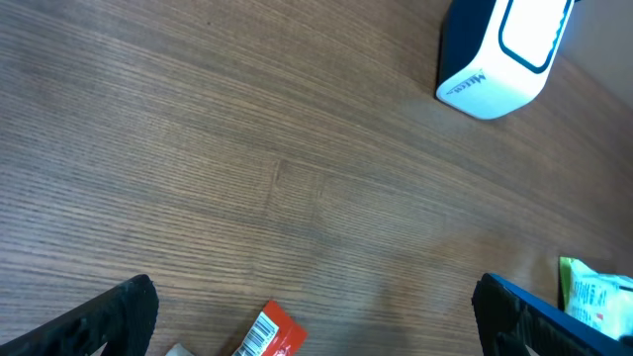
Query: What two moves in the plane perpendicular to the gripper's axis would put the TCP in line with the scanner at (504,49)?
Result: 15.5 cm to the right, 5.2 cm up
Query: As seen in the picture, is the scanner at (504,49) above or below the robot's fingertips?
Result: above
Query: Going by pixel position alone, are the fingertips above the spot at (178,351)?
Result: yes
